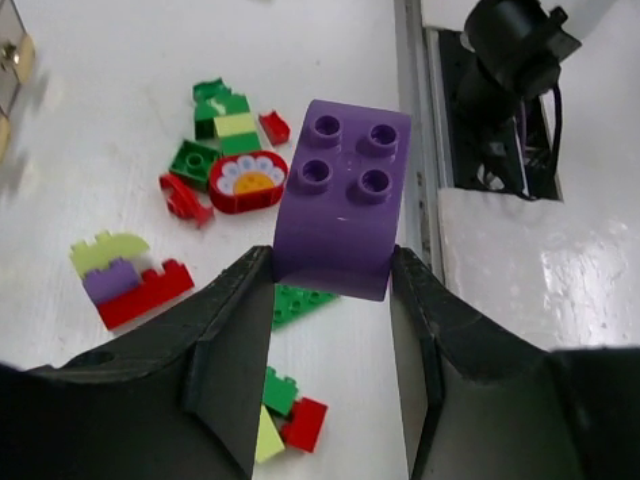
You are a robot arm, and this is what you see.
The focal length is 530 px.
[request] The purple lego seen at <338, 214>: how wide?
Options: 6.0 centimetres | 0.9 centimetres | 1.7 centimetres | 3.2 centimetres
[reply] 3.2 centimetres
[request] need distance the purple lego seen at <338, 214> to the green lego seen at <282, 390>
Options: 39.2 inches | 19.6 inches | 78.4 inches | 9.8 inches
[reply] 9.8 inches
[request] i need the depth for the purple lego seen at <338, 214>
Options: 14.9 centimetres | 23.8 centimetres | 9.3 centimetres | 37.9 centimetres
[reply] 14.9 centimetres
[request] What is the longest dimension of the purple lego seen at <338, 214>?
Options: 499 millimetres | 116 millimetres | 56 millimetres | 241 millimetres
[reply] 56 millimetres
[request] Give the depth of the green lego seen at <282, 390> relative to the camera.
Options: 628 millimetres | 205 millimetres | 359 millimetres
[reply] 359 millimetres
